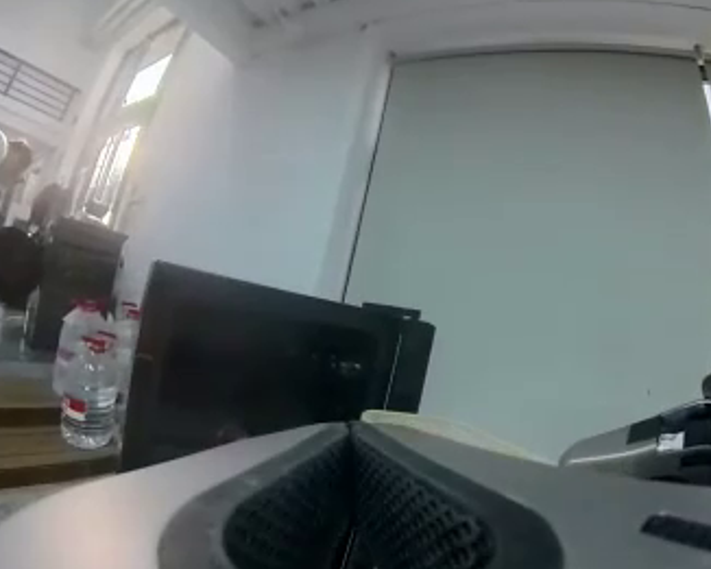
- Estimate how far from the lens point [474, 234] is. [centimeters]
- Approx. 159.9 centimeters.
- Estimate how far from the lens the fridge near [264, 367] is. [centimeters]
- Approx. 47.7 centimeters.
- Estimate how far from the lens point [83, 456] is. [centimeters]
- Approx. 122.0 centimeters.
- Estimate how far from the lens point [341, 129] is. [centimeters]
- Approx. 180.8 centimeters.
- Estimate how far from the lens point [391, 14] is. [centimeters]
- Approx. 175.1 centimeters.
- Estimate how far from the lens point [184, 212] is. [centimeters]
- Approx. 232.9 centimeters.
